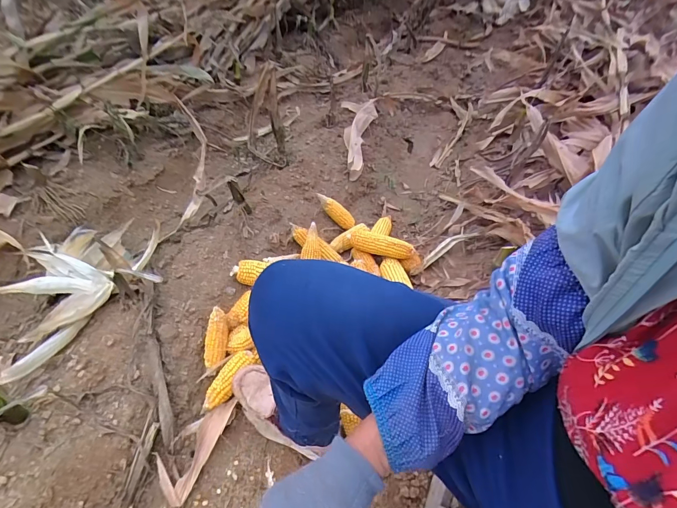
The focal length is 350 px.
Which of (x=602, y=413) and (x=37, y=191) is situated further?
(x=37, y=191)

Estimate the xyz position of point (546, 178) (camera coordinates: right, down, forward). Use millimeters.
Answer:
(613, -223, 1035)

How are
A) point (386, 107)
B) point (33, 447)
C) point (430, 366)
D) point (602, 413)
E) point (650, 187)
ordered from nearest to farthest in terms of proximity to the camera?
point (650, 187) < point (602, 413) < point (430, 366) < point (33, 447) < point (386, 107)

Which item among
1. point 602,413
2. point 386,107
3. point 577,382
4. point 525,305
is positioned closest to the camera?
point 602,413

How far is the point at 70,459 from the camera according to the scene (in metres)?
0.587

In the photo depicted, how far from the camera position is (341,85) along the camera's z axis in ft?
5.827

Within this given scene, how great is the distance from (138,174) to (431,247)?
993mm

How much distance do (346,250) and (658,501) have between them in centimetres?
87.8

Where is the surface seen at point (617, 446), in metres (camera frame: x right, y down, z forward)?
(0.147, 0.101, 0.184)

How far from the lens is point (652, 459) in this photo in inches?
6.87

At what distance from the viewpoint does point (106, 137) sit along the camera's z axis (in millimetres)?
1148

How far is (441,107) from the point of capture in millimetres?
1624

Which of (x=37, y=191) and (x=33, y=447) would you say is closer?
(x=33, y=447)

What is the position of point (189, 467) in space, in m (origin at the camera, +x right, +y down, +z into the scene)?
(-0.270, 0.387, 0.636)

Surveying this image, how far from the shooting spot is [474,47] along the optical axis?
2.077 metres

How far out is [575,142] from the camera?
1061 mm

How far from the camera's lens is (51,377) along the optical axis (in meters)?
0.692

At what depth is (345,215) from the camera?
1.060 metres

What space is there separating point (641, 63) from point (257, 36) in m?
1.656

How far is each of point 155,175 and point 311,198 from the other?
0.569 m

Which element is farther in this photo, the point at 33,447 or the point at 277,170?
the point at 277,170

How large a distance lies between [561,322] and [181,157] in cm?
134.0

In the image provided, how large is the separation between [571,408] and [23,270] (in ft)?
3.977
